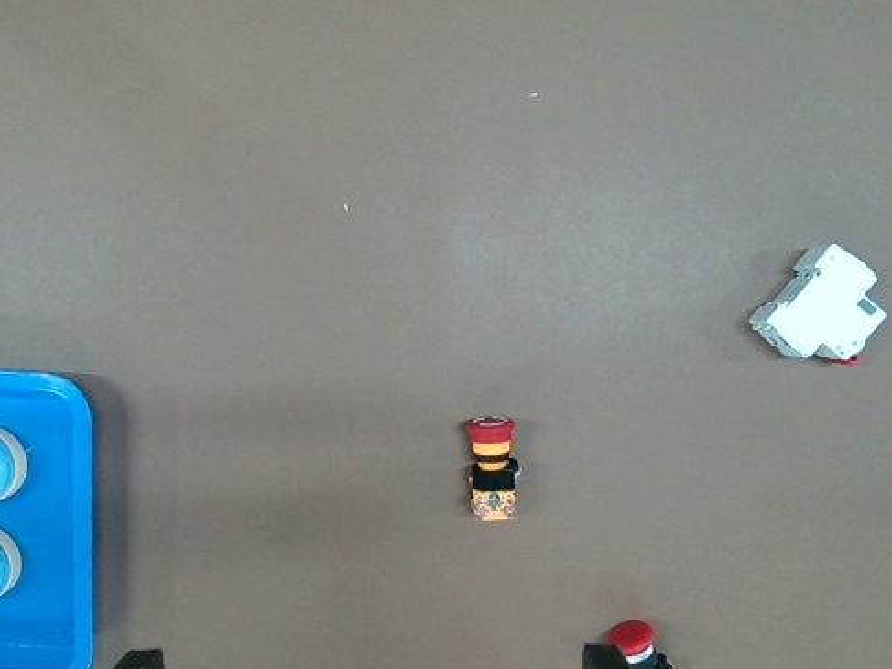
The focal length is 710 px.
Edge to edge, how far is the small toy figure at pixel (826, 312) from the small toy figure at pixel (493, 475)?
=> 8 in.
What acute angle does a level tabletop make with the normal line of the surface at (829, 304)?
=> 90°.
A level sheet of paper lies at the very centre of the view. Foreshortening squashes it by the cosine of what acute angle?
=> 1°.
